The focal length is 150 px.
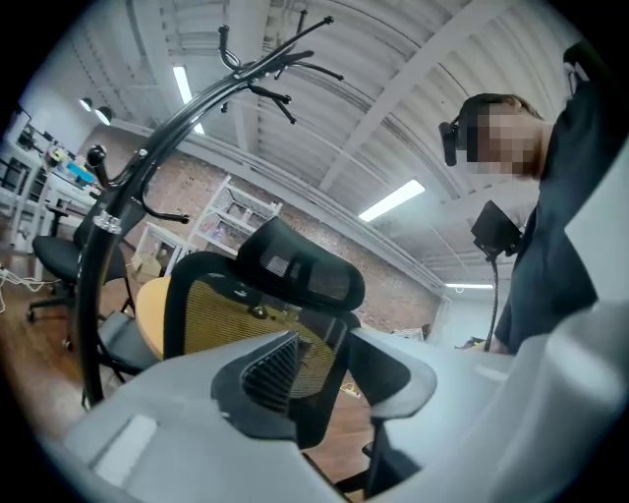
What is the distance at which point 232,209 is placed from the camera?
8.593 feet

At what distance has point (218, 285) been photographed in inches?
9.94

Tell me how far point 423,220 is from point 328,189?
1.889 m

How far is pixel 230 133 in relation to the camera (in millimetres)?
2184

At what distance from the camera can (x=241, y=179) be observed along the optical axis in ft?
8.953

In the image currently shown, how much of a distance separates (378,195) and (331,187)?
0.928 m

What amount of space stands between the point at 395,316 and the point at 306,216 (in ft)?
11.145

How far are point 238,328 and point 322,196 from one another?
2738 mm

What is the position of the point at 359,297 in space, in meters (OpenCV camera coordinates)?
(0.120, 0.130, 0.427)

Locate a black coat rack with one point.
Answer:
(144, 168)

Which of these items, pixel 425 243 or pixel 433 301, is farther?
pixel 433 301

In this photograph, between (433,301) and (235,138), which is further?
(433,301)

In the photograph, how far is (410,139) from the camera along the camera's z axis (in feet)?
4.397

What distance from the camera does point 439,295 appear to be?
3714mm

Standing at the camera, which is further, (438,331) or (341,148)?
(438,331)

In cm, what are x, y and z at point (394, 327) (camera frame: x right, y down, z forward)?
(201.7, 197.3, 348.0)

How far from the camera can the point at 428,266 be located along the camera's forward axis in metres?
3.386

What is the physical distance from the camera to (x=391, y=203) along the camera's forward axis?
5.855 ft
